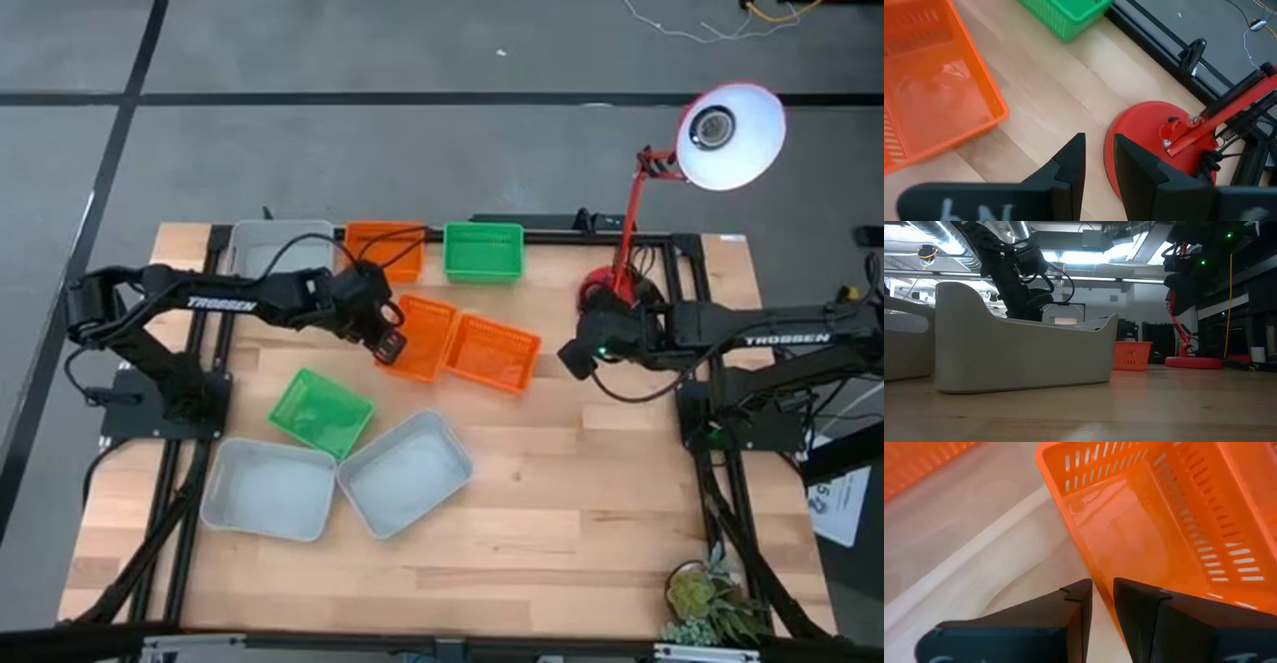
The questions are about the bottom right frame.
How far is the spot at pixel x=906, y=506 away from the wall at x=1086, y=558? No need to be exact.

Approximately 13 cm.

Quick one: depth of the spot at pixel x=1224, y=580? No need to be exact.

I'd estimate 17 cm.

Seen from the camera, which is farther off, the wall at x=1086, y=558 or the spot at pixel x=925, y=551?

The spot at pixel x=925, y=551 is further.

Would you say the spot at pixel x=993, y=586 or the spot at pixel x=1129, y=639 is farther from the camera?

I think the spot at pixel x=993, y=586.

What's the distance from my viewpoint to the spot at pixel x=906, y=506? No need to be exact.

14 cm.

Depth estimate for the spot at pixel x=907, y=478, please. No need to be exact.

That's 13 cm.

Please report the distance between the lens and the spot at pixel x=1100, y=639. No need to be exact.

Roughly 16 cm.

